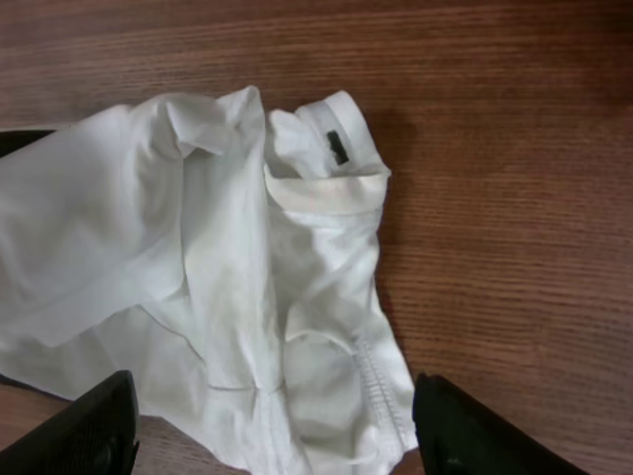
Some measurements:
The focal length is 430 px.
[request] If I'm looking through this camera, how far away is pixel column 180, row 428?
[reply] Approx. 19.9 cm.
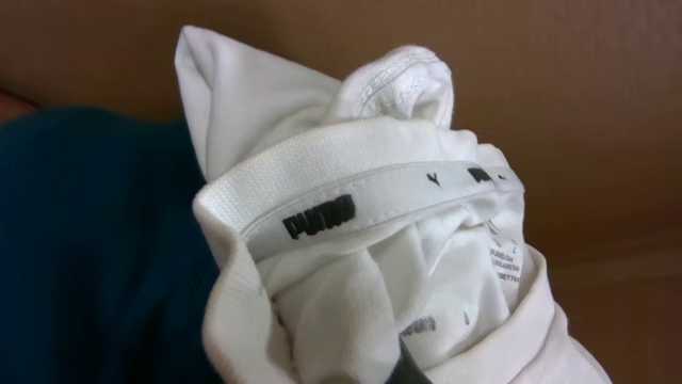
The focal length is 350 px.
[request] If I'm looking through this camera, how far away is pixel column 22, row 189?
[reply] Approx. 9.7 cm.
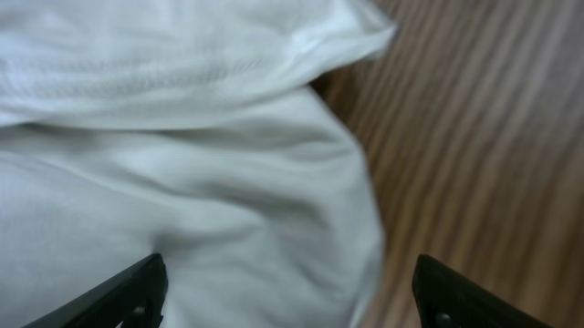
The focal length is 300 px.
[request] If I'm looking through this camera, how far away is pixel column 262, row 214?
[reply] Approx. 13.0 cm.
